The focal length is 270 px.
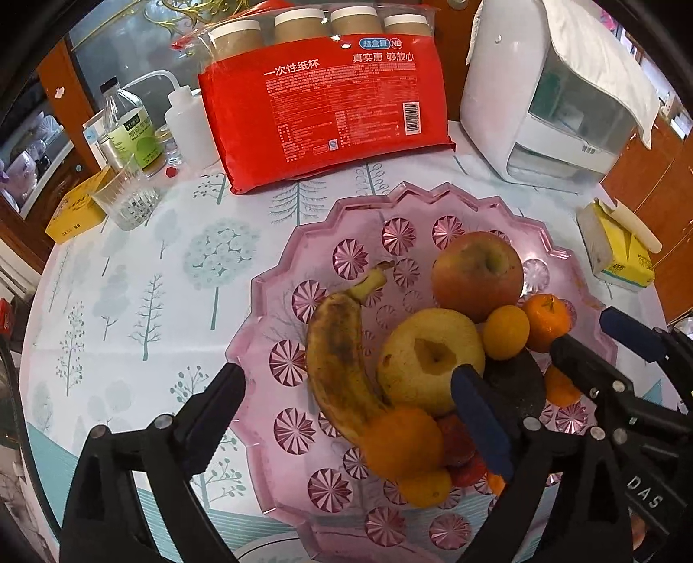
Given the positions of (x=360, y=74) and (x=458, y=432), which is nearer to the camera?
(x=458, y=432)

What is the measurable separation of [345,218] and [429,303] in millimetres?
96

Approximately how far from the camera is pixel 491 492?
121 mm

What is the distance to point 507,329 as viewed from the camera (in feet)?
0.44

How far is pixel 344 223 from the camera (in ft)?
0.60

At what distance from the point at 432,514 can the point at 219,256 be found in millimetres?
285

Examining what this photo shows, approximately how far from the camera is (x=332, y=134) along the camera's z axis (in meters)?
0.24

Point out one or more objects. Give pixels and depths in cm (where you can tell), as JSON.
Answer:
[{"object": "spotted banana", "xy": [340, 359], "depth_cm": 14.7}, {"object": "pink scalloped fruit plate", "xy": [277, 269], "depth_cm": 16.1}, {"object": "red apple", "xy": [476, 270], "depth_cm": 15.2}, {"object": "yellow box", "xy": [75, 210]}, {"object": "yellow pear", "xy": [428, 359], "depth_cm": 14.3}, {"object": "orange", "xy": [402, 441], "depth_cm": 12.0}]

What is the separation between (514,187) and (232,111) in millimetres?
355

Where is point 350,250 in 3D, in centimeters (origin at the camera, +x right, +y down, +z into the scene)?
(0.4, -3.1, 18.9)

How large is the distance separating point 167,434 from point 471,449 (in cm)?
14.4

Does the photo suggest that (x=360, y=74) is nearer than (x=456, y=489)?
No

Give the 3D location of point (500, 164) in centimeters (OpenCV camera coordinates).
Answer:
(19.9, -16.6, 27.1)

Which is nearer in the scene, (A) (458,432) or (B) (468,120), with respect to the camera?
(A) (458,432)

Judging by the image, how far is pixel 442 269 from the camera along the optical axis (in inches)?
6.59

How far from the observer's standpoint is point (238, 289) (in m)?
0.23

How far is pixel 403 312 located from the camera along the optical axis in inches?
8.20

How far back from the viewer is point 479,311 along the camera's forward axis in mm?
157
